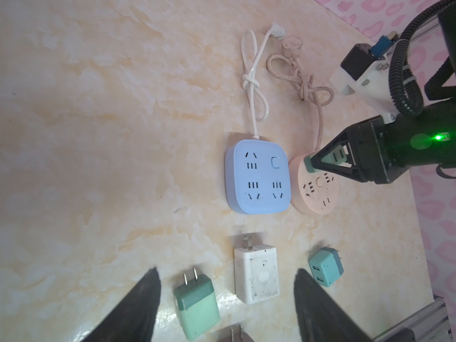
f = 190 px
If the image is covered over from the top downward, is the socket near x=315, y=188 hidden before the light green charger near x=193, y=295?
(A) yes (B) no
(A)
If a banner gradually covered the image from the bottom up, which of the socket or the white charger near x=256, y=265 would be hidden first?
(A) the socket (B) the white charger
(B)
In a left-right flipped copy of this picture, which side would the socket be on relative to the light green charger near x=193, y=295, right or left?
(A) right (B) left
(B)
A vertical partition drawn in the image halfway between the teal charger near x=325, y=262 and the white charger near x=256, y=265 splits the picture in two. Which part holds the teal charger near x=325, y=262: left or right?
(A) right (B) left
(A)
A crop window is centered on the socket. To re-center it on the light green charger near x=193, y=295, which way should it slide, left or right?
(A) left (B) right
(A)
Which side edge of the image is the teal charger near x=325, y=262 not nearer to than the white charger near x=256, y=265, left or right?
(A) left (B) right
(A)
